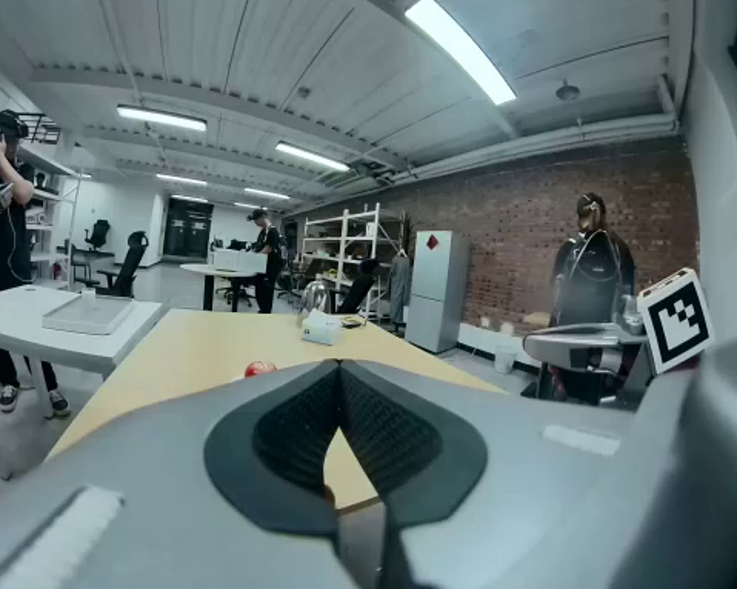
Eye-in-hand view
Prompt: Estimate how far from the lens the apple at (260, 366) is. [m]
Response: 0.48 m

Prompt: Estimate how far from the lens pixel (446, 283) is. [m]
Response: 2.75 m

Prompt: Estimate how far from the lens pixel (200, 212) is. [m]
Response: 4.17 m

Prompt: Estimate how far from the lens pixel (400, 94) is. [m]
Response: 1.92 m

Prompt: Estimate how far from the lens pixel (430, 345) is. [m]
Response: 2.94 m

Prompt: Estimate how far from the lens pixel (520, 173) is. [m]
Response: 2.43 m

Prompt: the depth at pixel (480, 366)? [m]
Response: 2.67 m

